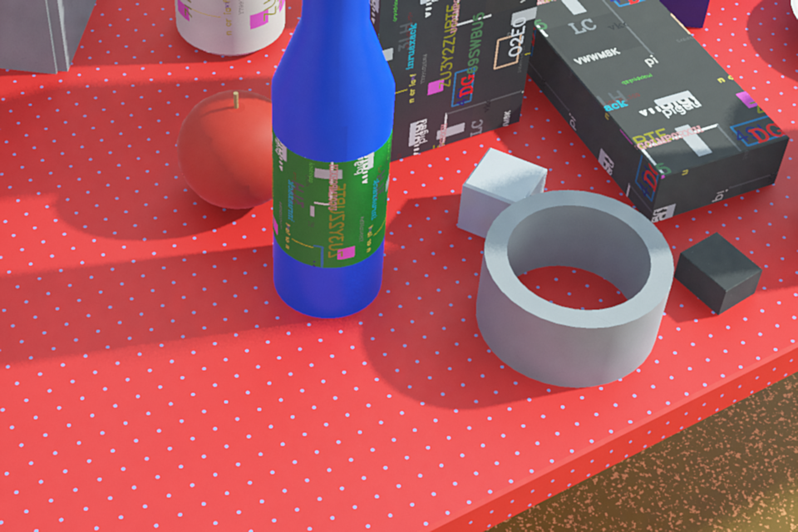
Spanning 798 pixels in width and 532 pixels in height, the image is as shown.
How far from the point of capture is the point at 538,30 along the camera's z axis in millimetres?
910

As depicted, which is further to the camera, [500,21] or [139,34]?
[139,34]

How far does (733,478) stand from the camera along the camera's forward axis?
1.704 m

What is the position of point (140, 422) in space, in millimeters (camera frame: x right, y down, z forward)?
(-130, 79, 734)

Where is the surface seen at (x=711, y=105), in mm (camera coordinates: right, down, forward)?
(186, -96, 869)

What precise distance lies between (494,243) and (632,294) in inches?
3.55

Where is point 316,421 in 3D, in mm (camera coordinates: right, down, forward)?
(-42, 79, 740)

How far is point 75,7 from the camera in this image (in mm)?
917

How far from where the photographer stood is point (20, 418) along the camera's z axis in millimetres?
732

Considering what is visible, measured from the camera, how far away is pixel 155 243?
0.819m

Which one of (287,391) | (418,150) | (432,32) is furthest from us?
(418,150)

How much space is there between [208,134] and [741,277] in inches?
11.91

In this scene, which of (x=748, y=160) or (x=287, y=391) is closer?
(x=287, y=391)

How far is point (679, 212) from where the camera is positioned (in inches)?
33.71

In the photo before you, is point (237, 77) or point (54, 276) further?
point (237, 77)

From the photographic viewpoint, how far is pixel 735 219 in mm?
859

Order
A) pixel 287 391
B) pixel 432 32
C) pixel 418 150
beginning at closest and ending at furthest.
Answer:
pixel 287 391 → pixel 432 32 → pixel 418 150

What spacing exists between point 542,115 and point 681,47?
9.5 cm

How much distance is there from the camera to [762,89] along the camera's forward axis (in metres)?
0.943

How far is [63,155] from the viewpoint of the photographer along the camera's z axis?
0.864 m

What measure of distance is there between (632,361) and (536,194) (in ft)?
0.343

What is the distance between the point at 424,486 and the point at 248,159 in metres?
0.208

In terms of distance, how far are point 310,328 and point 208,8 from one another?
0.782ft
